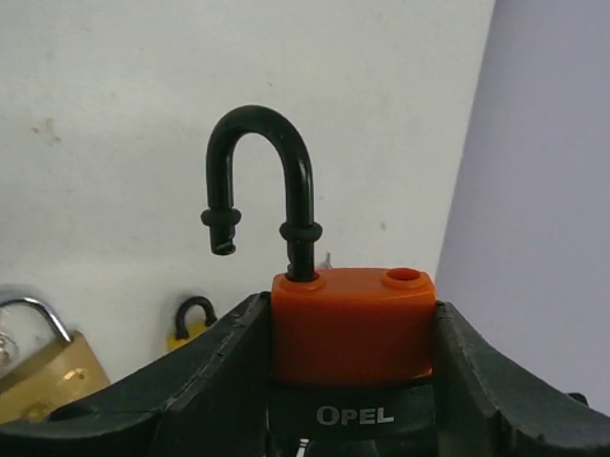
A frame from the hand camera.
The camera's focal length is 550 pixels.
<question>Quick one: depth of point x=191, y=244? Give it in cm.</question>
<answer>43.6</answer>
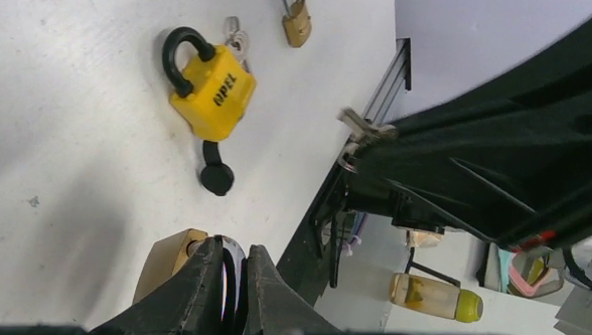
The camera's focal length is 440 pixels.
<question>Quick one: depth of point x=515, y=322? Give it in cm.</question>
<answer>242.9</answer>
